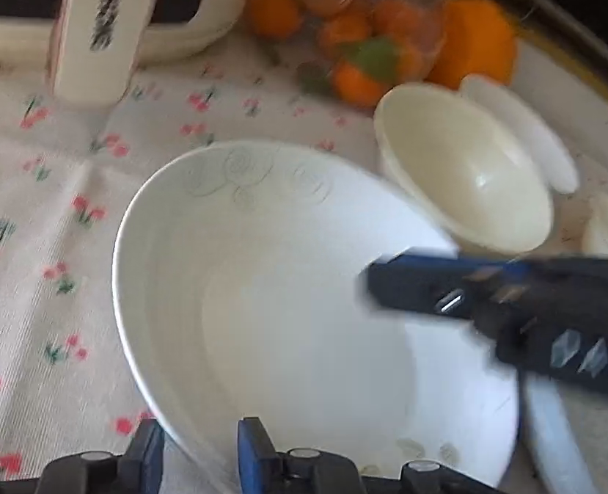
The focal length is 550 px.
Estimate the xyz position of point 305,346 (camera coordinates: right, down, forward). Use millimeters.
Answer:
(1, 38, 205)

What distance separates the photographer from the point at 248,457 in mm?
115

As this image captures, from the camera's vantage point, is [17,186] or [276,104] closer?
[17,186]

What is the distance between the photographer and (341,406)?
196mm

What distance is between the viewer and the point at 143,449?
110 mm

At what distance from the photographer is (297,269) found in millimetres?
222

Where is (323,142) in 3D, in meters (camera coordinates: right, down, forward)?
(0.012, -0.060, 0.313)

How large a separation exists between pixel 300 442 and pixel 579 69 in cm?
55.2

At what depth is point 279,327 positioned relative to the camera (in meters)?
0.204

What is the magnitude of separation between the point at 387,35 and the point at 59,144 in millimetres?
231

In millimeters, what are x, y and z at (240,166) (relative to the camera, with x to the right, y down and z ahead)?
(-24, -32, 215)

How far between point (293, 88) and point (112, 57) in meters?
0.157

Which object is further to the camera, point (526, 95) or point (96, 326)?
point (526, 95)

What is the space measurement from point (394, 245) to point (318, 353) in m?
0.063

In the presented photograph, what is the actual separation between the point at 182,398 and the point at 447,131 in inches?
9.39

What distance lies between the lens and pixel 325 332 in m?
0.213

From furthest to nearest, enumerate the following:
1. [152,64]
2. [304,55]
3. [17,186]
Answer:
[304,55], [152,64], [17,186]

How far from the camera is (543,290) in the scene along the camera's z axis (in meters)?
0.133

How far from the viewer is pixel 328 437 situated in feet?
0.611

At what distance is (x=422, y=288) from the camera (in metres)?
0.173

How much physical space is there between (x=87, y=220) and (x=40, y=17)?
0.359ft

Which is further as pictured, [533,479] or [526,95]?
[526,95]

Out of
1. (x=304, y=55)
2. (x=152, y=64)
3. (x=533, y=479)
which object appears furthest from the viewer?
(x=304, y=55)
